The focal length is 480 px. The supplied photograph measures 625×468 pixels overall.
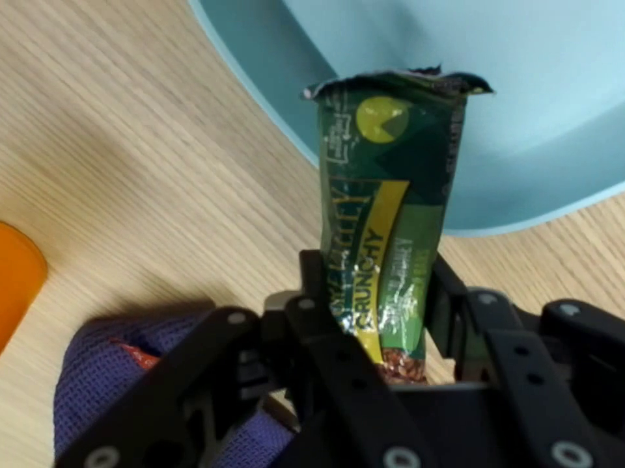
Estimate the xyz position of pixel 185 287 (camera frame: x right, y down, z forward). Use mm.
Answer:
(-73, 31, 270)

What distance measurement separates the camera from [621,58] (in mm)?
178

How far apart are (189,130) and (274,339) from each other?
0.126 meters

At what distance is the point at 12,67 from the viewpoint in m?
0.200

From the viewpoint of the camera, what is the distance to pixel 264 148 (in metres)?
0.213

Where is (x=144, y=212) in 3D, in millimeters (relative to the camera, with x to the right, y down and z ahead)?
(-87, -11, 241)

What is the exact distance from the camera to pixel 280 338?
120 mm

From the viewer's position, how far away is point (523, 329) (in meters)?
0.114

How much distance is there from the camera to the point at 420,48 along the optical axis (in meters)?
0.180

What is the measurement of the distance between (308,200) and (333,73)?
63mm

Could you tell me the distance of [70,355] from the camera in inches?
11.09

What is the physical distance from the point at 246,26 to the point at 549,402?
0.472ft

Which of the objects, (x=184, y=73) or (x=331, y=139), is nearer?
(x=331, y=139)

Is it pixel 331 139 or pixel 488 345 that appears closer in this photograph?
pixel 488 345

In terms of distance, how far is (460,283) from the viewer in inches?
5.66

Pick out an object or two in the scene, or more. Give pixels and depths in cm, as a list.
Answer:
- green-wrapped bar [390, 214]: 13.3 cm
- blue plate [571, 117]: 19.2 cm

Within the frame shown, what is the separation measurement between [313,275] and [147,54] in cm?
12.0

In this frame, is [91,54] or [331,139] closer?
[331,139]
